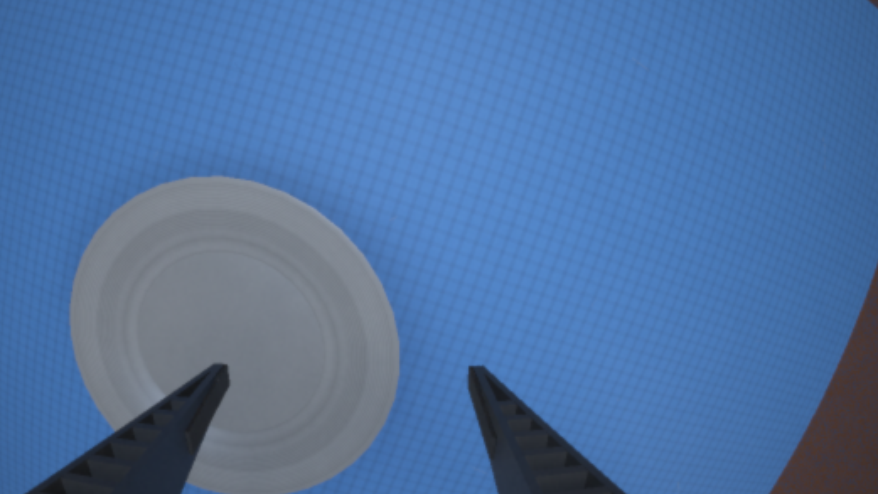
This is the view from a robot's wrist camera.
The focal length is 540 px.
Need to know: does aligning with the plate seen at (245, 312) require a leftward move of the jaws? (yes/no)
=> Yes
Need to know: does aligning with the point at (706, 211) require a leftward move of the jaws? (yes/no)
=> No
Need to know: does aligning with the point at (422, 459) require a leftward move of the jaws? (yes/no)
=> No
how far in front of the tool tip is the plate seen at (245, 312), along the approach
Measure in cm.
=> 15.6 centimetres
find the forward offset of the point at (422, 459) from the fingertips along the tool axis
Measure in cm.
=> 15.5 centimetres
